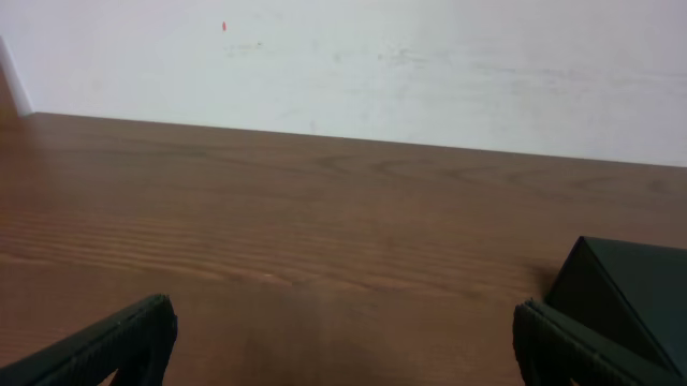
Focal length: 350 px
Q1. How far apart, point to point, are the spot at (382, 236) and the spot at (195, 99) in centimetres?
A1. roughly 40.5 centimetres

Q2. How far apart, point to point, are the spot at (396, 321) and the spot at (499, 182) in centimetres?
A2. roughly 31.5 centimetres

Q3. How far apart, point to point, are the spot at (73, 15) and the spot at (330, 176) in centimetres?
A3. roughly 46.2 centimetres

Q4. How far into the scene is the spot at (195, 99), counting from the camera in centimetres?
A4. roughly 58.1 centimetres

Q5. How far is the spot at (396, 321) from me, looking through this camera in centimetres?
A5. roughly 29.7 centimetres

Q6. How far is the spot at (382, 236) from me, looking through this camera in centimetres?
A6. roughly 39.1 centimetres

